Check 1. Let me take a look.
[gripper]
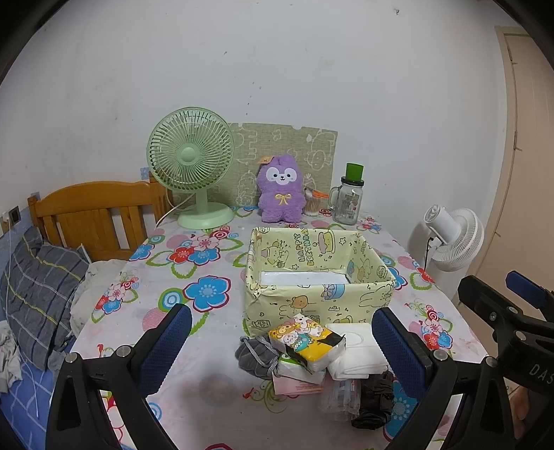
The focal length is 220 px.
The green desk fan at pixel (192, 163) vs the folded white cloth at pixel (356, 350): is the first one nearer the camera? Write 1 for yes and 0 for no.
0
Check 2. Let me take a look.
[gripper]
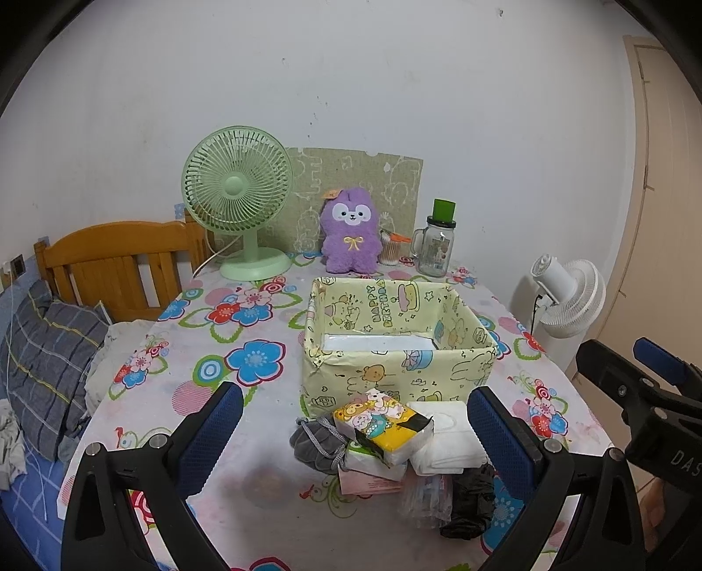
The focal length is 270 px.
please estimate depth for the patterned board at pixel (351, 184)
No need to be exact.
644 mm
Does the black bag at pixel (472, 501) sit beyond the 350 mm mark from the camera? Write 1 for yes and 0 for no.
0
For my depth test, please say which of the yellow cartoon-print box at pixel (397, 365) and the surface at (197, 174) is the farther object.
the surface at (197, 174)
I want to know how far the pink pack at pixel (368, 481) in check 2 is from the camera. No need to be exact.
199 mm
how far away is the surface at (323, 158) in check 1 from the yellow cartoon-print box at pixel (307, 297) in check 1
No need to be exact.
572 mm
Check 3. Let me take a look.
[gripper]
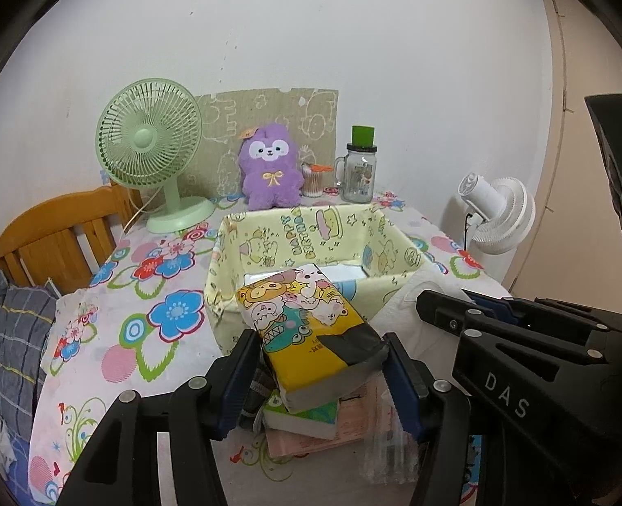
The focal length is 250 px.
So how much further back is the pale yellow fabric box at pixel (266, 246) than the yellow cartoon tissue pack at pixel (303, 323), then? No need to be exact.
209 mm
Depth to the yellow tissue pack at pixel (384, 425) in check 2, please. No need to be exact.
194 mm
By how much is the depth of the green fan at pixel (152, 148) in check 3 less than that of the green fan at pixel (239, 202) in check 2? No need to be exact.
83 mm
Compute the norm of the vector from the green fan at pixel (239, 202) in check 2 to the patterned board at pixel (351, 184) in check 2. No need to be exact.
319 mm
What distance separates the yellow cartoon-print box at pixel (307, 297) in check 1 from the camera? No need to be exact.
234 mm
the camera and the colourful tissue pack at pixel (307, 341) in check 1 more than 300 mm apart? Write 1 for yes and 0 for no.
0
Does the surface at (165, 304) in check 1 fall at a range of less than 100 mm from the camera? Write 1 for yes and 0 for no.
0
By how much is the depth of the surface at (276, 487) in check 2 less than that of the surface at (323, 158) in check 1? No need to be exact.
500 mm
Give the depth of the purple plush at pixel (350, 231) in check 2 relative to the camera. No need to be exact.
587 mm
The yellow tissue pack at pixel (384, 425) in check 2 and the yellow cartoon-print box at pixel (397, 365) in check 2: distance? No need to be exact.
57 mm
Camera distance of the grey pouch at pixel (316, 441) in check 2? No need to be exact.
213 mm
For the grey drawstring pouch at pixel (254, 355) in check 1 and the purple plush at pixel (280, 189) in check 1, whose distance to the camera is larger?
the purple plush
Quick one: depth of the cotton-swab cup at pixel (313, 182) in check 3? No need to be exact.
602 mm
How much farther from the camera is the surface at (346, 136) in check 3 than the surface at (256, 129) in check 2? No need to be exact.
259 mm
